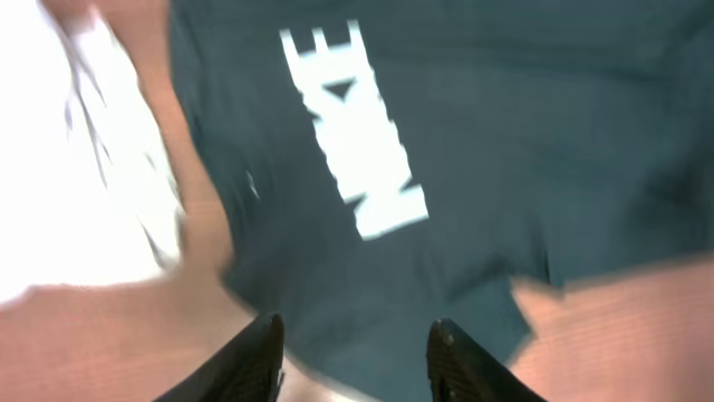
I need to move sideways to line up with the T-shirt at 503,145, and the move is 6.7 in right.
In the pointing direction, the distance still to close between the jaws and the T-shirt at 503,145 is 13.3 in.
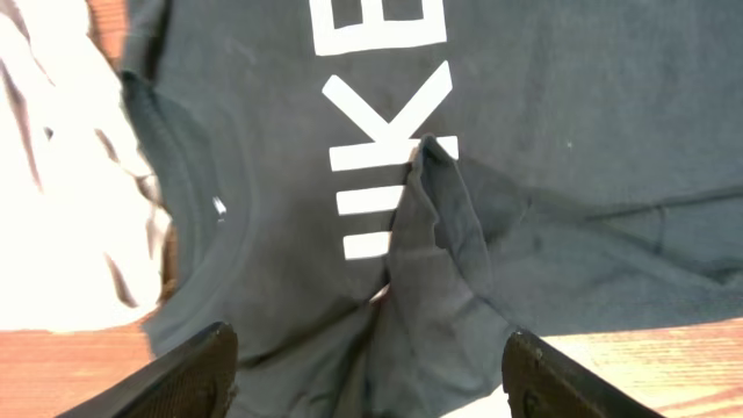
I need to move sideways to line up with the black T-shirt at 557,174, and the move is 4.7 in right.
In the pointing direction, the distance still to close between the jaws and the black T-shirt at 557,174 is 6.3 in.
